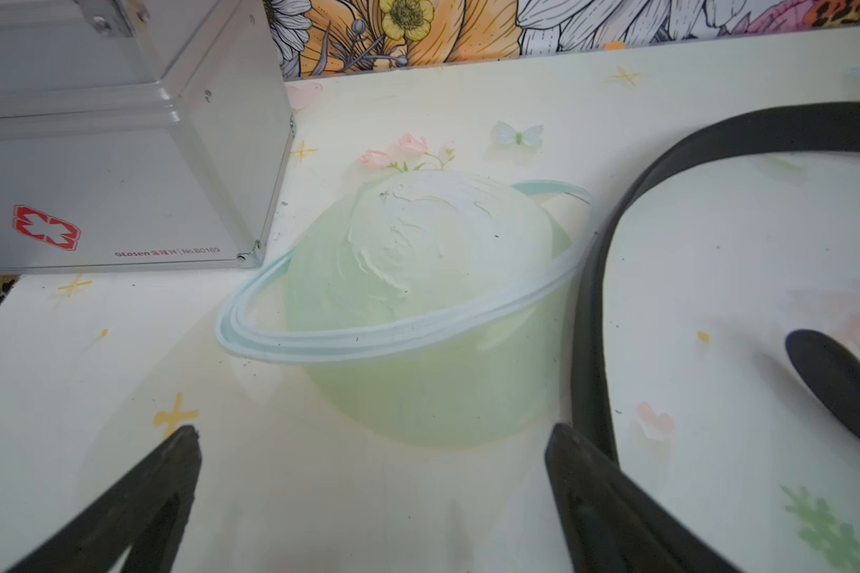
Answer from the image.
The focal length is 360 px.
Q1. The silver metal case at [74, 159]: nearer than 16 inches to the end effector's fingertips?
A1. yes

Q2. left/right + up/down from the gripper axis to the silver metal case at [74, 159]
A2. left: 5.6 inches, up: 1.8 inches

